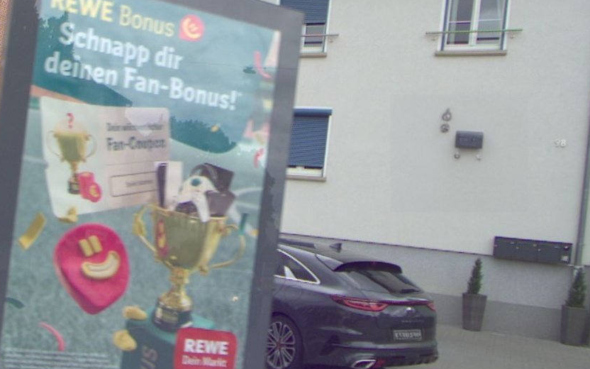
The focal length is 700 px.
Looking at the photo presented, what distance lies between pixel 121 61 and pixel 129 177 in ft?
1.62

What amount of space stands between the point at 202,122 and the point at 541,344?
10.7m

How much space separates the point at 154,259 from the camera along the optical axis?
3.09 meters

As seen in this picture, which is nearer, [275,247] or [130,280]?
[130,280]

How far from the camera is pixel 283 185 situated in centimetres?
340

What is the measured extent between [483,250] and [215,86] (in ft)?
37.4

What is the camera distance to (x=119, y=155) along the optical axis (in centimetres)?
305

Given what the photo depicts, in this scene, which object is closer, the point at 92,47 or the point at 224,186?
the point at 92,47

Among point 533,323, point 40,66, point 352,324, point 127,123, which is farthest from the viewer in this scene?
point 533,323

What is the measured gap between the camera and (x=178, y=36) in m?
3.18

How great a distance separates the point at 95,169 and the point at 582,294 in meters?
11.6

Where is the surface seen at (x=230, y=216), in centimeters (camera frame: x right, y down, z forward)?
(-31, 14, 329)

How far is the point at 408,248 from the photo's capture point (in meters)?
14.2

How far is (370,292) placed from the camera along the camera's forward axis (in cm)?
735

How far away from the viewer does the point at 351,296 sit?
730 centimetres

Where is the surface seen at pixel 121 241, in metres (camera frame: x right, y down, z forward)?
(-0.76, 0.24, 3.00)

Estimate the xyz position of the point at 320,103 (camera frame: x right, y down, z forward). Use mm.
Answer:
(473, -1596, 15040)

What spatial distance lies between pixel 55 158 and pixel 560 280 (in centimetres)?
1212

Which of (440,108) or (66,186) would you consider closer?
(66,186)

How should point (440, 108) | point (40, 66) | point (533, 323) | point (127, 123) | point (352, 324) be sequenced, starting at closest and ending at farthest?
point (40, 66)
point (127, 123)
point (352, 324)
point (533, 323)
point (440, 108)

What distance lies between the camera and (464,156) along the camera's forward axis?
1423cm

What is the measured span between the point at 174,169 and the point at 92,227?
0.47m

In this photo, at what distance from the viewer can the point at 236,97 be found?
3.31 meters
